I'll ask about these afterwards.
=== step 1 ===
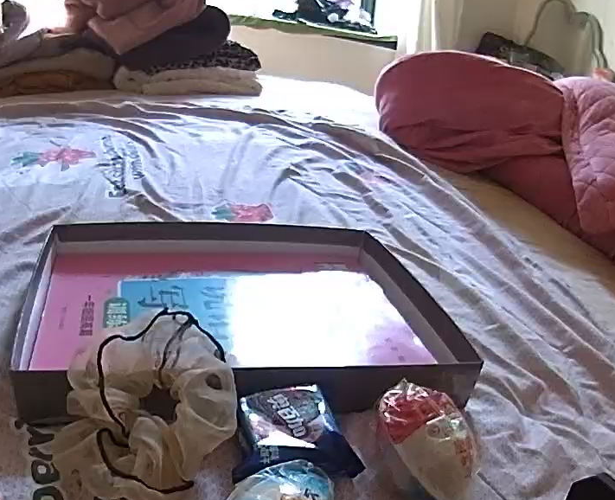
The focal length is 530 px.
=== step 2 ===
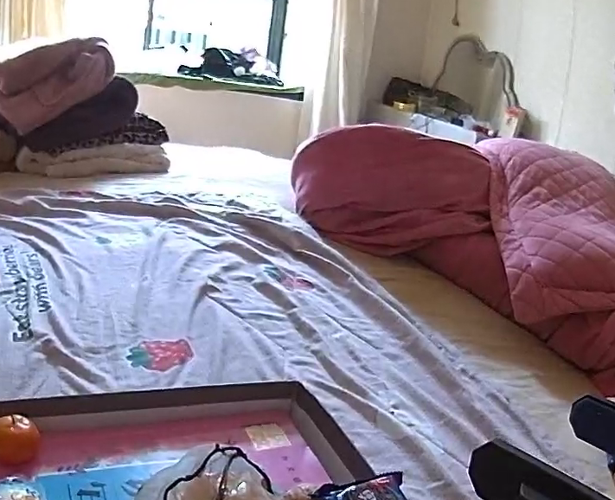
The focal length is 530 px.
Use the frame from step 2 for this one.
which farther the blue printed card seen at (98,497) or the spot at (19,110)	the spot at (19,110)
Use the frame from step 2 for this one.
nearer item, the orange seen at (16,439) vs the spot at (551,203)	the orange seen at (16,439)
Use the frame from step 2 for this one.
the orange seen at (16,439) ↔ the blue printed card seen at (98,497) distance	8 centimeters
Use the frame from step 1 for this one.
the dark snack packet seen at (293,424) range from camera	26 centimeters
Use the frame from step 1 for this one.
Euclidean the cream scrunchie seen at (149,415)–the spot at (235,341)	13 centimeters
